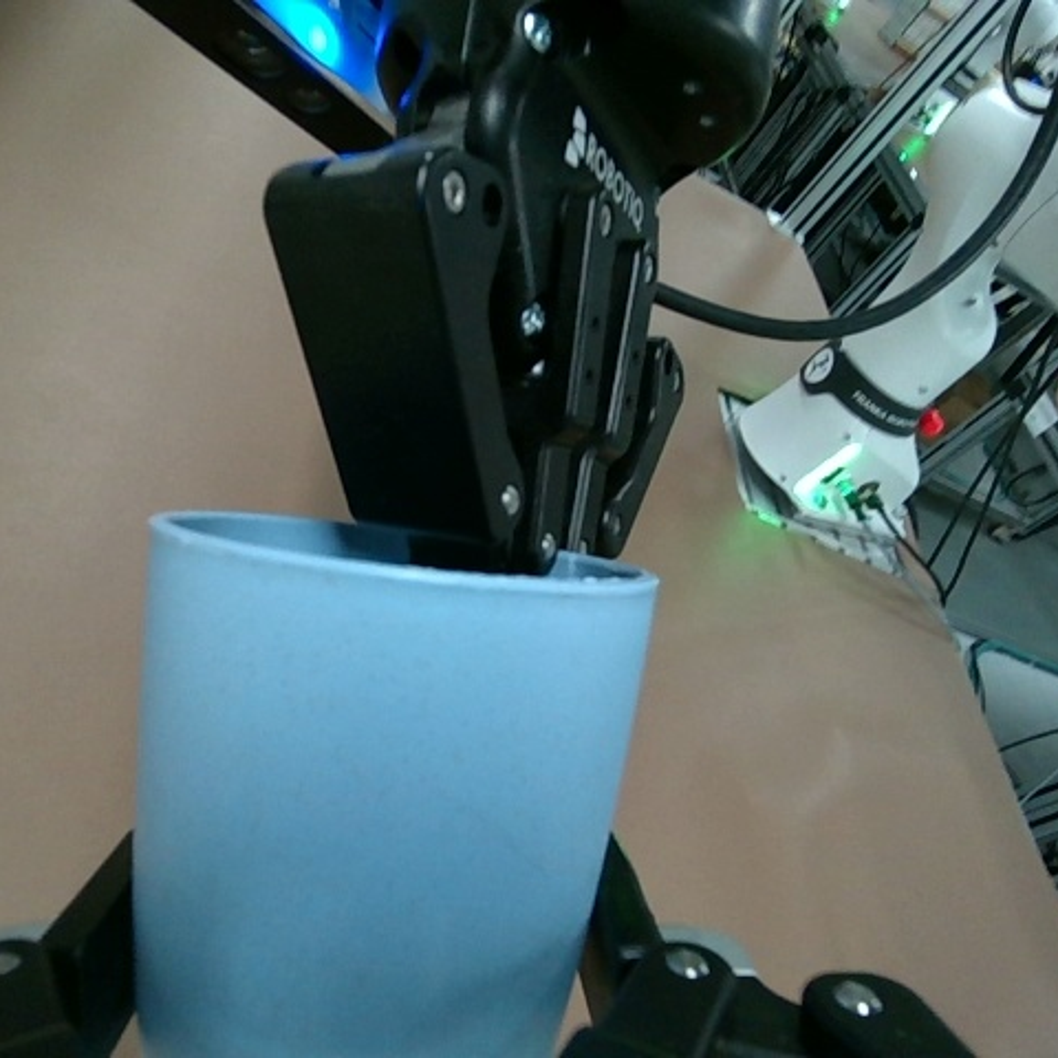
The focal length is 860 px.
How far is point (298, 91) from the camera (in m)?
0.204
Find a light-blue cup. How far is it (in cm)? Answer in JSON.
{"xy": [386, 739], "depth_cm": 10.3}
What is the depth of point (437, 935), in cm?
10.8
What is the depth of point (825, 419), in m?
0.886
